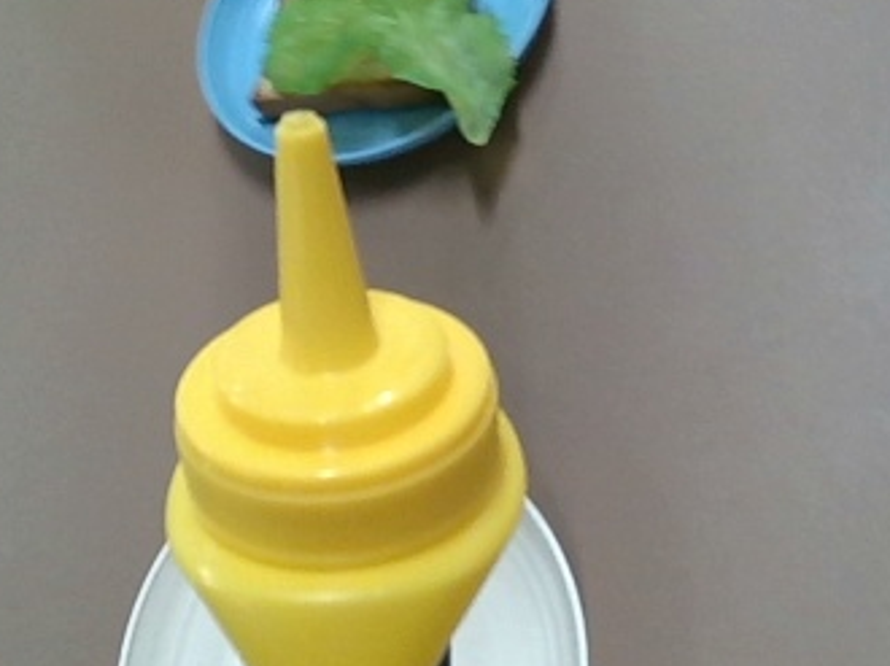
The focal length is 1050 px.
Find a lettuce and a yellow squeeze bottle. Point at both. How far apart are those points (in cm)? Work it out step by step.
Lettuce: at (376, 9), depth ≈ 51.7 cm
Yellow squeeze bottle: at (346, 486), depth ≈ 10.9 cm
Offset across the image ≈ 16.9 cm
Depth offset = 51.7 − 10.9 = 40.8 cm
Straight-line distance = √(offset across the image² + depth offset²) = √(16.9² + 40.8²) = 44.2 cm
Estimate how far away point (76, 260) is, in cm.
57.5
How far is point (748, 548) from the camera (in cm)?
39.3
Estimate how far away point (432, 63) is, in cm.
48.8
